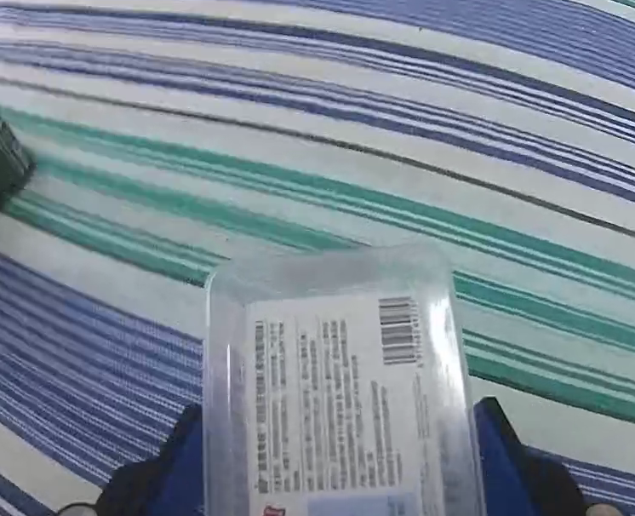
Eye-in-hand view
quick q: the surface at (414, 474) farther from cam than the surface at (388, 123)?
no
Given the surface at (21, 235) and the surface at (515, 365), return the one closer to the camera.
surface at (515, 365)
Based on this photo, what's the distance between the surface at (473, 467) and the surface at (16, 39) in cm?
30
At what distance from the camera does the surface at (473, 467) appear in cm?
10
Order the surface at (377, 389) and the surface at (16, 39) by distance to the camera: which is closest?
surface at (377, 389)
